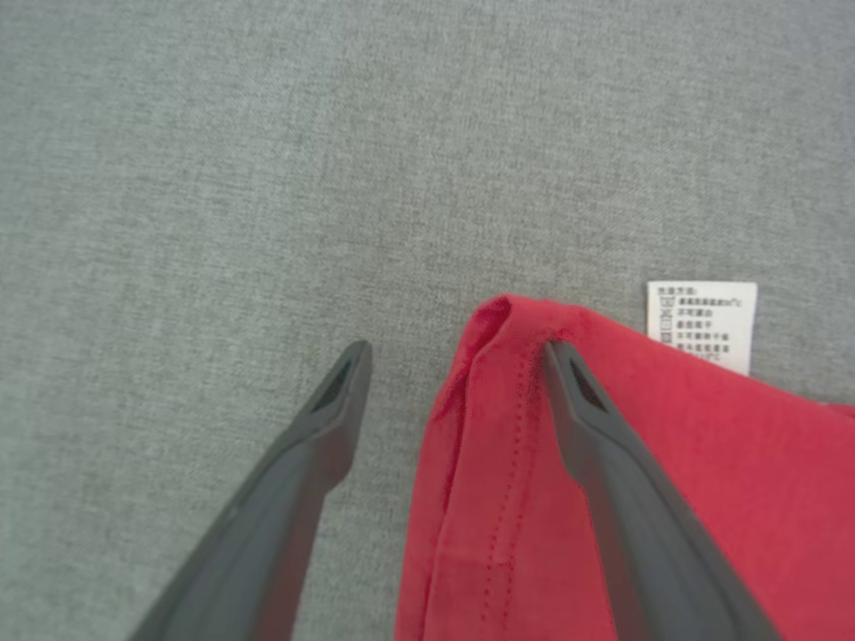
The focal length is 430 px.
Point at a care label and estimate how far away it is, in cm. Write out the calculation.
Location: (701, 325)
Opposite edges: (646, 319), (752, 329)
Size in pixels = √((752 − 646)² + (329 − 319)²) = 106 px
Physical size ≈ 2.6 cm
Depth = focal length × physical size ÷ size in pixels = 430 × 2.6 ÷ 106 = 10.5 cm
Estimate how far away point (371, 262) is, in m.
0.106
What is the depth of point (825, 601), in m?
0.093
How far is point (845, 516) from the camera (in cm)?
9.5
